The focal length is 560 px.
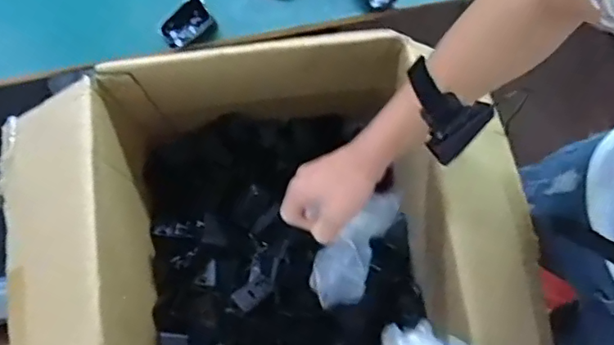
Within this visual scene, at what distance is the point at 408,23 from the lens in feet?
2.423

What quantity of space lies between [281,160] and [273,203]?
7.2 centimetres

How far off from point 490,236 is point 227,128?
16.79 inches

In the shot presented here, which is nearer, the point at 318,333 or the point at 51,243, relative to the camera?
the point at 51,243

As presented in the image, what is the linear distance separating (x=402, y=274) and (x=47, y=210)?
0.468 metres

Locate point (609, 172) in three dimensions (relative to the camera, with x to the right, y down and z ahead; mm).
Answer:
(317, 0, 587)

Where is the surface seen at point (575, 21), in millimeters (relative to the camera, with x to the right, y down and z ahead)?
(210, -118, 436)

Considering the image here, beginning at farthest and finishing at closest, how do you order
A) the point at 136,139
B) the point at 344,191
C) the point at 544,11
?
the point at 136,139
the point at 344,191
the point at 544,11

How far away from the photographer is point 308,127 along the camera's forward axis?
885 mm

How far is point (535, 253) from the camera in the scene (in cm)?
69.8

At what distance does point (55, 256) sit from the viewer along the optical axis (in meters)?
0.611

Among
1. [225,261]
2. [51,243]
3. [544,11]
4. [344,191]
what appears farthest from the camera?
[225,261]

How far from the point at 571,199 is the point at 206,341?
1.623 feet

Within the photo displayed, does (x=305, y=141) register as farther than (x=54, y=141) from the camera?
Yes

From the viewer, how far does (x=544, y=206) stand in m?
0.699

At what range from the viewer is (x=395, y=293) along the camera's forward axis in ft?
2.502

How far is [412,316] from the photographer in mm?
766

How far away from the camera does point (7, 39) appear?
2.507 feet

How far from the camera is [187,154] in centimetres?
84.8

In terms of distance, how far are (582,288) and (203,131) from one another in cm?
55.9

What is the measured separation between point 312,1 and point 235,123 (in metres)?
0.233

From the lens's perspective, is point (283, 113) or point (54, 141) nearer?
point (54, 141)

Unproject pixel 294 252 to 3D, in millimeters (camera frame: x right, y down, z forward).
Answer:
(-18, 117, 824)
